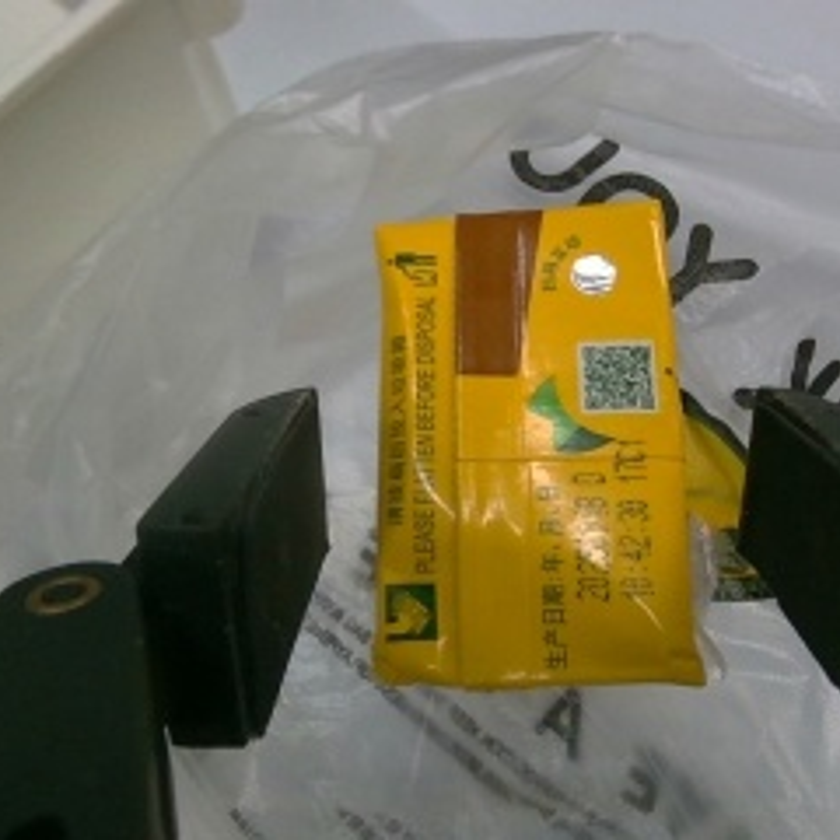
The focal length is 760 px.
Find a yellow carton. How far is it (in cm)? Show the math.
Position in the image: (533, 582)
Edges: (527, 214), (539, 683)
Span in pixels = sqrt((539 - 527)^2 + (683 - 214)^2) = 469 px
Actual span: about 6.2 cm
Distance = focal length * actual span / span in pixels = 760 * 6.2 / 469 = 10.0 cm
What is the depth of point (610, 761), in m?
0.182
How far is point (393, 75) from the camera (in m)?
0.143
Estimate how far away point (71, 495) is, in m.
0.187
